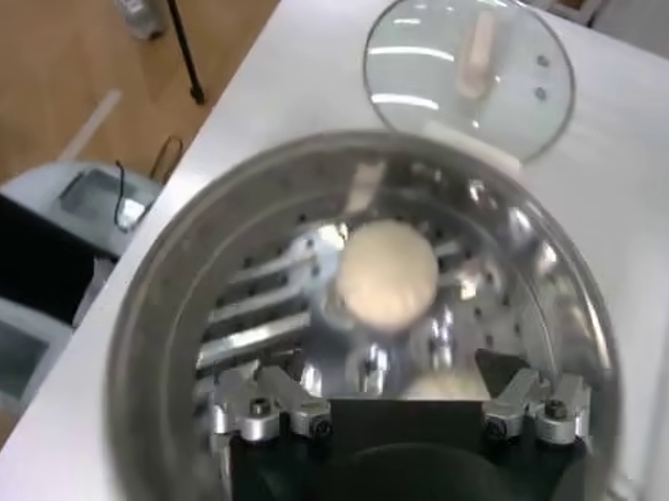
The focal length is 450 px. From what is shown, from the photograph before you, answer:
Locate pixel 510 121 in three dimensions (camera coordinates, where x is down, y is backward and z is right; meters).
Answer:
(-0.161, -0.540, 0.220)

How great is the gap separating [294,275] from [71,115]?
1.426 meters

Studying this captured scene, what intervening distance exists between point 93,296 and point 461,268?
0.881m

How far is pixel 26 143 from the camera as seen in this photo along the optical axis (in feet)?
4.679

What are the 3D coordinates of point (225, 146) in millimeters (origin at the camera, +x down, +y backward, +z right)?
(-125, -549, -130)

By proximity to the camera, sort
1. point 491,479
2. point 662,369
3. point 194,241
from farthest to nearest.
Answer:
1. point 662,369
2. point 194,241
3. point 491,479

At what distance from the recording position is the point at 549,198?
517 millimetres

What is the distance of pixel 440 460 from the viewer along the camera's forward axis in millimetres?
133

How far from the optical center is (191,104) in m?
1.451

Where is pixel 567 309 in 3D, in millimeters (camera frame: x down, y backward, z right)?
(40, -286, 156)

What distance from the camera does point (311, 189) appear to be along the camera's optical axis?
0.358 m

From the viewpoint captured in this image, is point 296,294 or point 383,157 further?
point 296,294

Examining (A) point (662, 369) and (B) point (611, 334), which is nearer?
(B) point (611, 334)

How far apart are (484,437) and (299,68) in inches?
21.20

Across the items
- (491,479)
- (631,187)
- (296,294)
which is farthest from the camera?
(631,187)

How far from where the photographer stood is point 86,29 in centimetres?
155.6

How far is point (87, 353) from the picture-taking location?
0.476 m

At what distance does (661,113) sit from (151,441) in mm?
675

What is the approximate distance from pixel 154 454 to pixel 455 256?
0.246 m

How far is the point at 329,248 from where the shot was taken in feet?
1.162

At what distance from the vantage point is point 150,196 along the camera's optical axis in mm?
1122

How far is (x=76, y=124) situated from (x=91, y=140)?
0.262 ft
